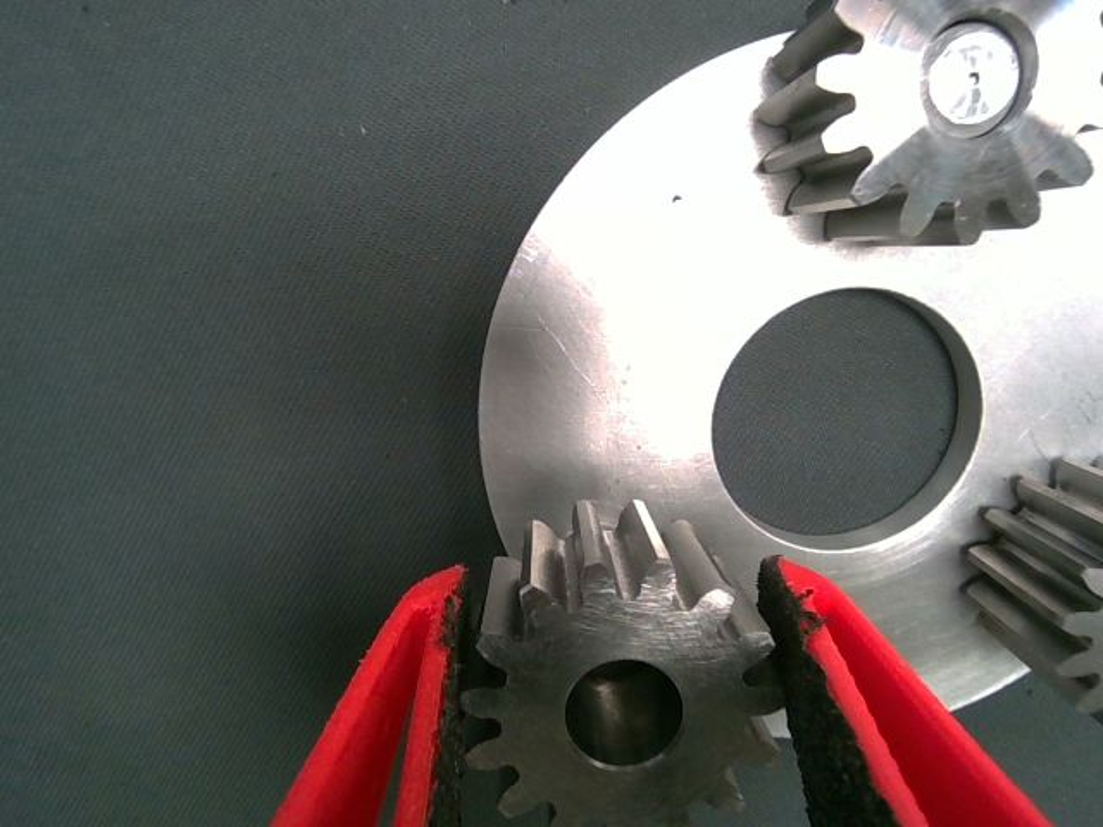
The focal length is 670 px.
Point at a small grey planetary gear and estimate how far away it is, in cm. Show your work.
Position in the image: (614, 690)
Edge pixels: (493, 664), (760, 664)
Size in the image = 760 - 493 = 267 px
Actual size ≈ 3.3 cm
Distance = focal length × actual size / size in the image = 670 × 3.3 / 267 = 8.3 cm
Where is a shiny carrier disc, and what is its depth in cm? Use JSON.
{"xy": [621, 326], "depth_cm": 11.5}
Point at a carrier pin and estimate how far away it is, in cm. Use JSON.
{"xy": [969, 74], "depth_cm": 8.2}
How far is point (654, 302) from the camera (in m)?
0.114
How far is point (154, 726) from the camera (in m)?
0.139
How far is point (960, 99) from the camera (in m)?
0.083
